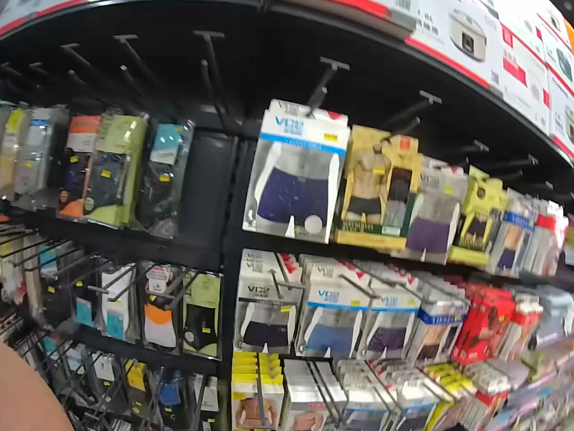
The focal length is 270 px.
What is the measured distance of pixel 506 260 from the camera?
0.489 meters

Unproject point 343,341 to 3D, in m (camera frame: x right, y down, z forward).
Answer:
(0.118, 0.279, 0.546)

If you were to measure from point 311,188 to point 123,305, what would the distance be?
549mm

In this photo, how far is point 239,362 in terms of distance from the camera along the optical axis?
636mm

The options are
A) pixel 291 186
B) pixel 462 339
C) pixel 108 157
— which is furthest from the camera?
pixel 462 339

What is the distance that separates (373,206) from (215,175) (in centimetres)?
38.1

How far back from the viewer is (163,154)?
0.556 m

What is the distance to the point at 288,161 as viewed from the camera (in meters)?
0.393

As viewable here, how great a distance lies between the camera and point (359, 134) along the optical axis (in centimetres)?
45.0

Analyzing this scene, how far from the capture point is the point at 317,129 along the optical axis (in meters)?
0.391

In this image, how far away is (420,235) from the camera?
491 millimetres

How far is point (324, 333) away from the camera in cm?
53.6

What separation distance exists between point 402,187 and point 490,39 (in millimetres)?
442

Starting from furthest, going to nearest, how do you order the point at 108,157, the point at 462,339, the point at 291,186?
the point at 462,339, the point at 108,157, the point at 291,186

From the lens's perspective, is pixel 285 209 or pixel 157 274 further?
pixel 157 274

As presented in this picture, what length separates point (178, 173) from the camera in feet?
1.858

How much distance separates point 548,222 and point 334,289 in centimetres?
58.1

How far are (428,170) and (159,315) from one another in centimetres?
71.6

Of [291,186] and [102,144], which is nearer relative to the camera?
[291,186]

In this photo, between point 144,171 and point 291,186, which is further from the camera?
point 144,171

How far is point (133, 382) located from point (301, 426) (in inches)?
20.14

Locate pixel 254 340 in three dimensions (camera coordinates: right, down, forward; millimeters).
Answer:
(-81, 270, 551)

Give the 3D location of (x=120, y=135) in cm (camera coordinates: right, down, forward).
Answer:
(-38.5, -18.1, 51.2)
